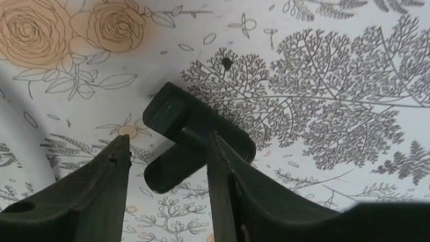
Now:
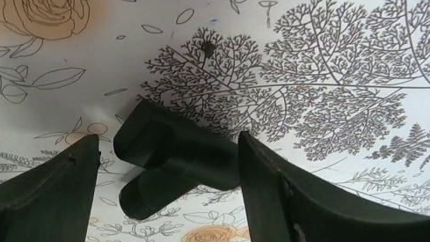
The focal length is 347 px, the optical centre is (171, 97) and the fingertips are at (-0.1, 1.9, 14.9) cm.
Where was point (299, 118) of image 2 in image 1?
[305, 127]
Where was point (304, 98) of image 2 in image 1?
[307, 109]
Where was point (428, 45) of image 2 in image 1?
[409, 68]
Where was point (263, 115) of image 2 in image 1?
[273, 122]
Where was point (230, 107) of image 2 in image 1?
[246, 113]
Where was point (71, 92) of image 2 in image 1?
[125, 93]
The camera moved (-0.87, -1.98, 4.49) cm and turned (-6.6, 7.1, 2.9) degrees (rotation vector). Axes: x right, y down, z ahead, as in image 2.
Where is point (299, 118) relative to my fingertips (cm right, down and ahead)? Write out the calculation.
Same point in image 1: (305, 127)
Lens distortion: small
With the camera's turn undone = (305, 127) rotated by (6.6, -7.1, -2.9) degrees = (258, 81)
Parallax in x = 258 − 299 = -41 px
Pixels from centre = 258 − 171 = 87 px
Depth = (focal length × move right − pixels from centre × move ahead) / parallax = (347 × (-0.87) − 87 × 4.49) / (-41) = (-301.89 − 390.63) / (-41) = -692.52 / (-41) = 16.9 cm
Right of the camera = (x − centre x) × depth / focal length = (299 − 171) × 16.9 / 347 = 6.2 cm
Down from the camera = (y − centre y) × depth / focal length = (118 − 97) × 16.9 / 347 = 1.0 cm
From the fingertips = (right, down, depth) − fingertips = (6.2, 1.0, 16.9) − (-0.1, 1.9, 14.9) = (6.3, -0.9, 2.0) cm
Would closing now pinch that exact spot? no
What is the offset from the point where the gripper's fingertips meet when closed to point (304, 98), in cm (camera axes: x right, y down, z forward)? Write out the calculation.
Same point in image 1: (307, 109)
Lens distortion: small
With the camera's turn undone = (307, 109) rotated by (6.6, -7.1, -2.9) degrees = (259, 64)
Parallax in x = 259 − 304 = -45 px
Pixels from centre = 259 − 171 = 88 px
Depth = (focal length × move right − pixels from centre × move ahead) / parallax = (347 × (-0.87) − 88 × 4.49) / (-45) = (-301.89 − 395.12) / (-45) = -697.01 / (-45) = 15.5 cm
Right of the camera = (x − centre x) × depth / focal length = (304 − 171) × 15.5 / 347 = 5.9 cm
Down from the camera = (y − centre y) × depth / focal length = (98 − 97) × 15.5 / 347 = 0.0 cm
From the fingertips = (right, down, depth) − fingertips = (5.9, 0.0, 15.5) − (-0.1, 1.9, 14.9) = (6.0, -1.9, 0.6) cm
Would closing now pinch that exact spot? no
